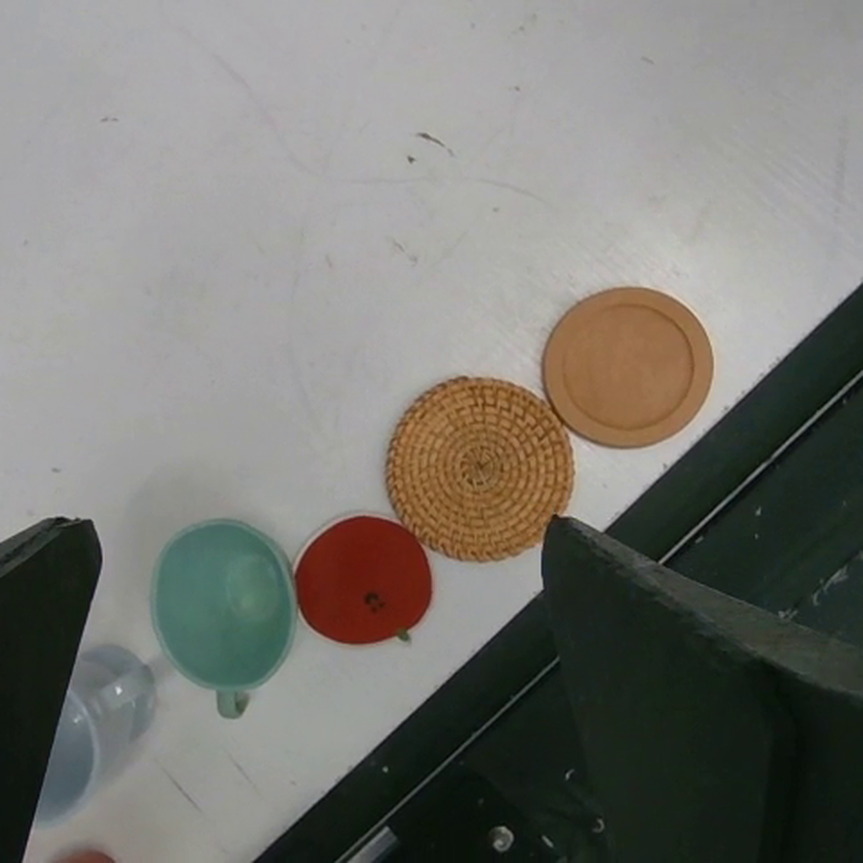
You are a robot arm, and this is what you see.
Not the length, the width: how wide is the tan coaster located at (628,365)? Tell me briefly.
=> About 9.1 centimetres, judging by the image.
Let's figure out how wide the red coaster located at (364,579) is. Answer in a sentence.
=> My estimate is 8.4 centimetres.
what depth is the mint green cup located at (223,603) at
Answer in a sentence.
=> That's 48.7 centimetres.
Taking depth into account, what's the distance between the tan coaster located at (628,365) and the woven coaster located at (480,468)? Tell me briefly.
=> Somewhere around 10.0 centimetres.
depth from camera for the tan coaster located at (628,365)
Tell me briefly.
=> Around 43.7 centimetres.
